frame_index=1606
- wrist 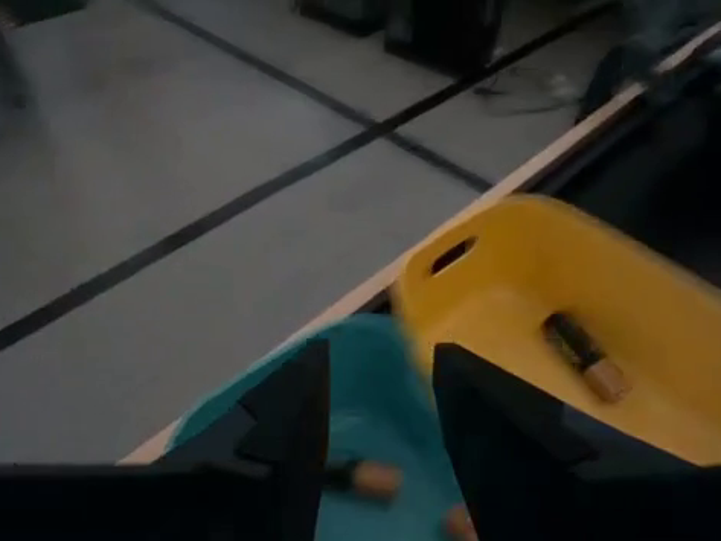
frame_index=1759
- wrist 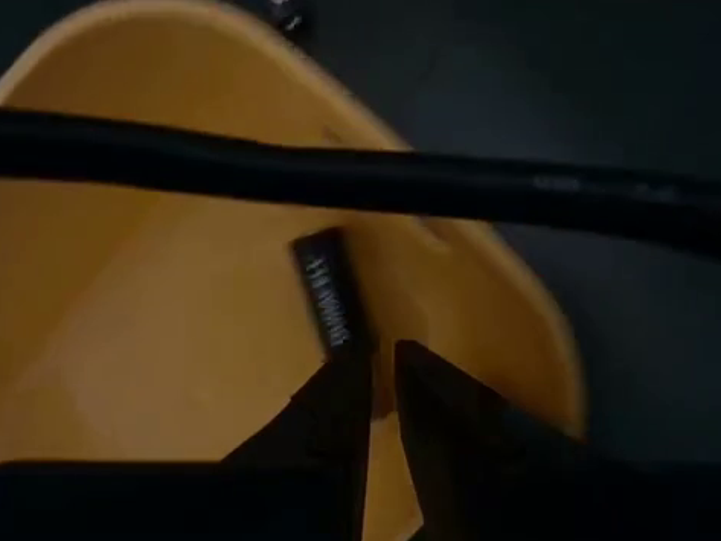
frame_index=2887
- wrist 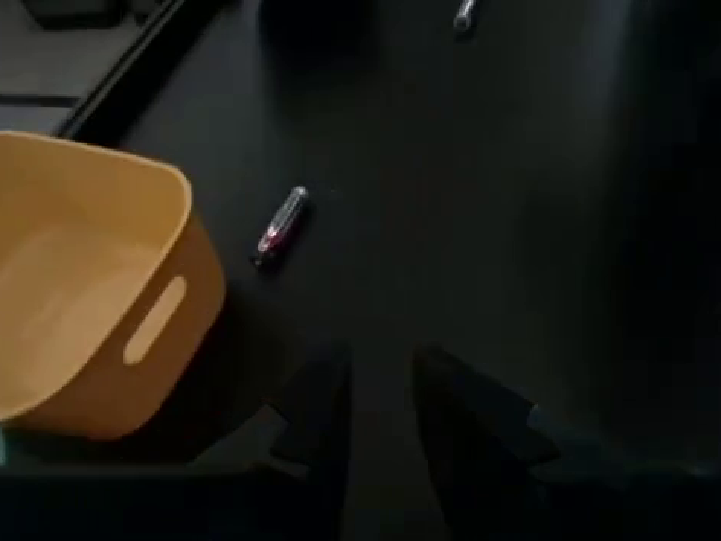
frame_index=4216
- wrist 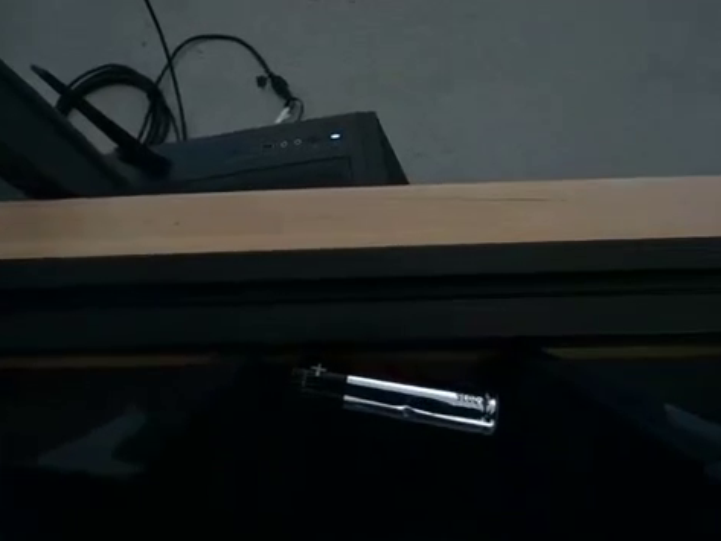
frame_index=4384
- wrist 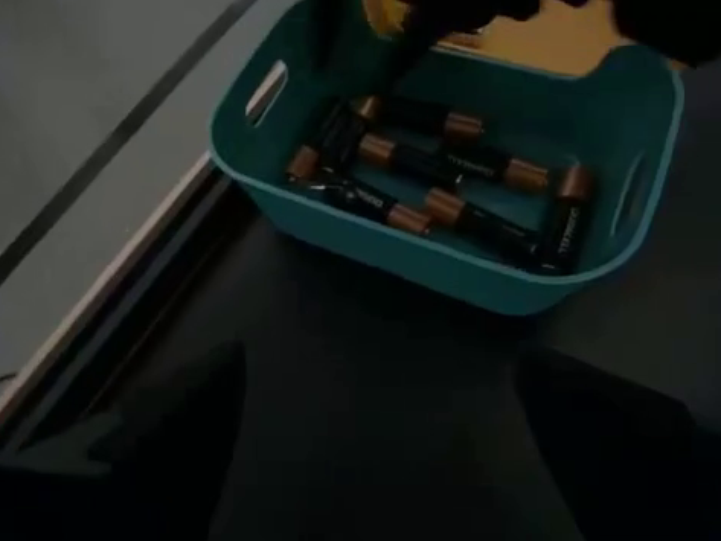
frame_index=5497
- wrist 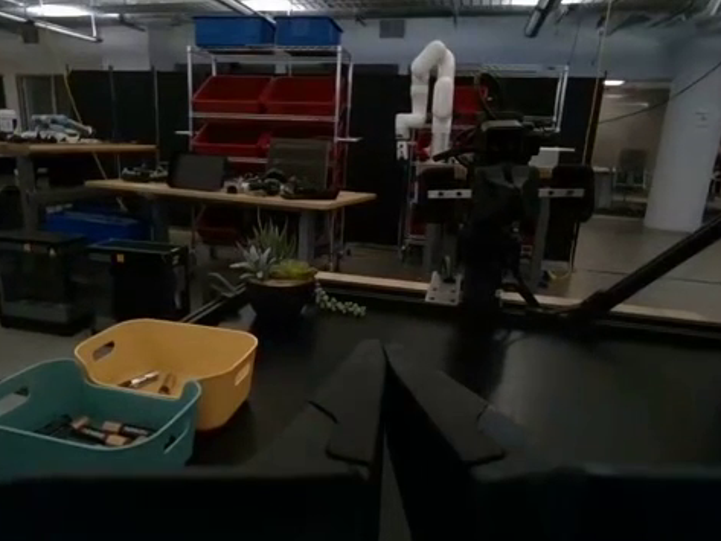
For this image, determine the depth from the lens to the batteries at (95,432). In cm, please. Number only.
39.1

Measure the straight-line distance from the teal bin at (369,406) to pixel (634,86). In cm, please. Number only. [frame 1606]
36.4

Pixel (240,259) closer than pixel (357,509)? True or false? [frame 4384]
False.

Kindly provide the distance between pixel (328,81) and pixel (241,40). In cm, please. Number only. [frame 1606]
63.4

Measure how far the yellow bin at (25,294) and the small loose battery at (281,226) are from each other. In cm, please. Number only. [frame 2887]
13.9

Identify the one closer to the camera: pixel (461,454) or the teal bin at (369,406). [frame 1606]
pixel (461,454)

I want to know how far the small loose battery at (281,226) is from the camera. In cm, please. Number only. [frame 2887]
22.7

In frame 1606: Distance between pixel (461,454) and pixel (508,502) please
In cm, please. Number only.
1.9

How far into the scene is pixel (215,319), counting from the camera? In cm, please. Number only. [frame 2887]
21.6

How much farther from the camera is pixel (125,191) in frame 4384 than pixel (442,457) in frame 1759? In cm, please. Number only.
121.0

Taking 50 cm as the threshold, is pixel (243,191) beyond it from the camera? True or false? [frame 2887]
False.

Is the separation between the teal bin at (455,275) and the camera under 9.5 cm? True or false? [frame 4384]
False.

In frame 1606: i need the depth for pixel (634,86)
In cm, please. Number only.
41.4

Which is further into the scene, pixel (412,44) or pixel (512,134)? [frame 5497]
pixel (412,44)

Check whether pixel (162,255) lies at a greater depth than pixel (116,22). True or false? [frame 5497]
False.

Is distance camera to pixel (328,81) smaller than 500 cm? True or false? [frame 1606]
True.

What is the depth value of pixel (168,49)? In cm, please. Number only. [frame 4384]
150.6

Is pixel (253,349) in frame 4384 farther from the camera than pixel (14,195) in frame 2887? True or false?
False.

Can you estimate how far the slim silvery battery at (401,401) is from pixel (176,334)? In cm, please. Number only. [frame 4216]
5.0

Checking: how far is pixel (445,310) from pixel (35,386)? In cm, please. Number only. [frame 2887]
18.3

